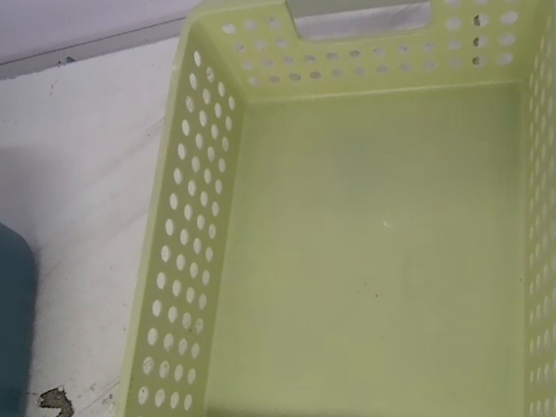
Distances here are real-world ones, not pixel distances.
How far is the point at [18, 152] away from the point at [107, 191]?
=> Close to 103 millimetres.
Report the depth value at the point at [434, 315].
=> About 307 millimetres.
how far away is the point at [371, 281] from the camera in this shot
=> 326 millimetres or so.
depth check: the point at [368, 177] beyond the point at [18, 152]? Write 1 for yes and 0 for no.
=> 0
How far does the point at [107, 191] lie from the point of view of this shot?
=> Its depth is about 422 millimetres.
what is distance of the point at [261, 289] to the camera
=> Its depth is about 347 millimetres.
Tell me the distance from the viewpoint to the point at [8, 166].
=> The depth is 464 millimetres.
